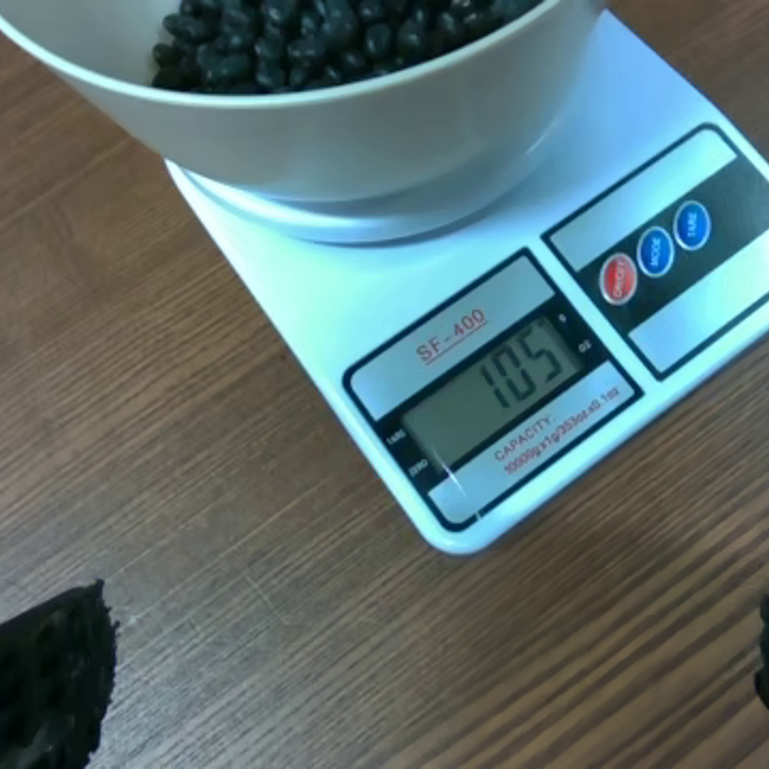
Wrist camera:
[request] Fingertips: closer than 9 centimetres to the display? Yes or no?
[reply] No.
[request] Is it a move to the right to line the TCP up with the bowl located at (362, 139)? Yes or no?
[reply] No.
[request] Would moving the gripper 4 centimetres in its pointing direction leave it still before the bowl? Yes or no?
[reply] Yes.
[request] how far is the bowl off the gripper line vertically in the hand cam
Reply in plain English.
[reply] A correction of 5.5 centimetres up.
